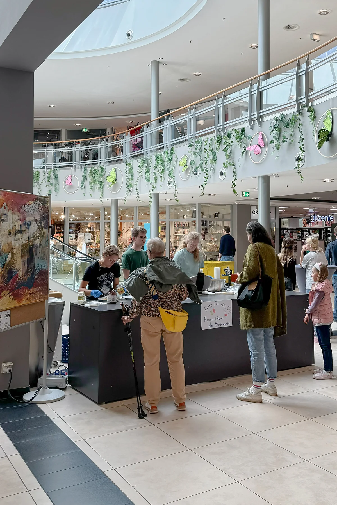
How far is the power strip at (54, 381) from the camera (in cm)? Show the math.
Edges: (37, 380), (67, 381)
Physical size ≈ 31.8 cm
Size in pixels = √((67 − 37)² + (381 − 380)²) = 30 px
Focal length ≈ 450 px
Distance = focal length × physical size ÷ size in pixels = 450 × 31.8 ÷ 30 = 477.0 cm
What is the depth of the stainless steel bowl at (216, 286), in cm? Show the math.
Edges: (209, 285), (225, 285)
Physical size ≈ 19.8 cm
Size in pixels = 225 − 209 = 16 px
Distance = focal length × physical size ÷ size in pixels = 450 × 19.8 ÷ 16 = 556.9 cm
